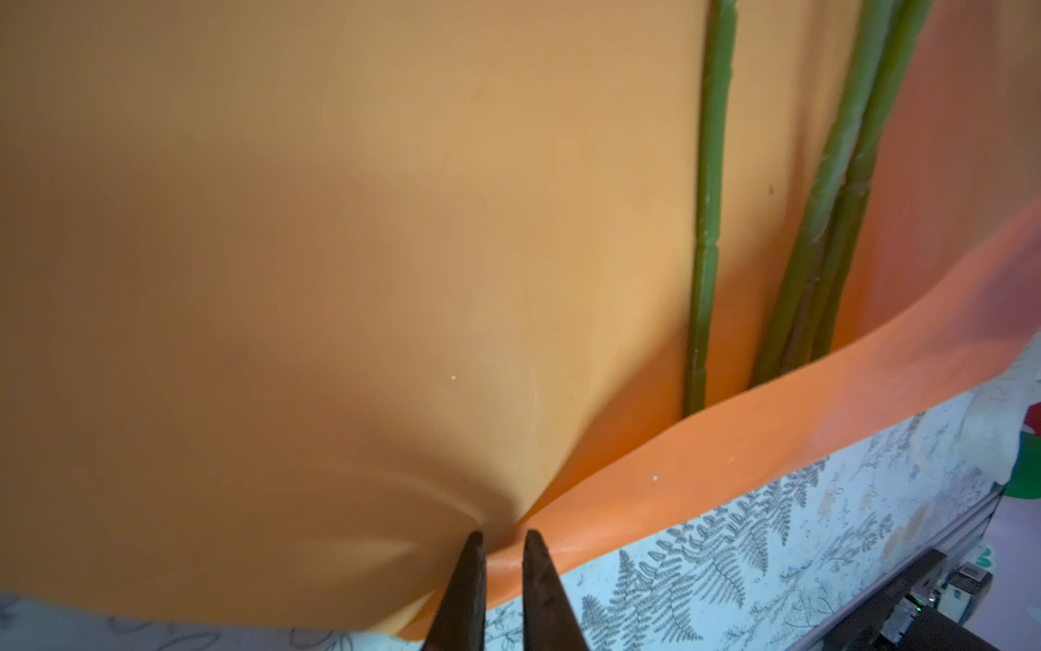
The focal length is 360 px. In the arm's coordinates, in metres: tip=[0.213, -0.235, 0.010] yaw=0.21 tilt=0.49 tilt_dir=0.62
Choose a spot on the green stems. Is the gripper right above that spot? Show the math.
Green stems: at (706, 226)
Spot straight below the gripper: (496, 541)
Error right in the picture: about 0.060 m
Error up in the picture: about 0.076 m
Picture right, in the arm's axes = (cos(yaw), sin(yaw)) = (cos(0.21), sin(0.21)) = (0.978, 0.208)
Picture up, in the arm's axes = (-sin(yaw), cos(yaw)) = (-0.208, 0.978)
Move = error right * picture right + error up * picture up = 0.060 * (0.978, 0.208) + 0.076 * (-0.208, 0.978) = (0.043, 0.087) m
Target = tip + move = (0.213, -0.235) + (0.043, 0.087) = (0.256, -0.148) m
Length of the move = sqrt(0.043^2 + 0.087^2) = 0.097 m
Lined up (within 0.02 m)? 0.097 >= 0.02, so no
